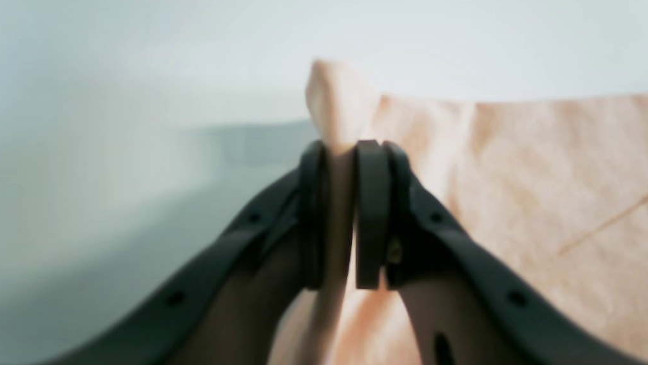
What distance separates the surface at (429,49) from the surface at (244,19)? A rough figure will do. 9 centimetres
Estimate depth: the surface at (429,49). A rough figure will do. 17 centimetres
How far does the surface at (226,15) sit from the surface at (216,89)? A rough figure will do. 4 centimetres
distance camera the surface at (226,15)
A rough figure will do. 18 centimetres
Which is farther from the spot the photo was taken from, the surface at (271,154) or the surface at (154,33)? The surface at (154,33)
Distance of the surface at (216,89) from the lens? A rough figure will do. 17 centimetres
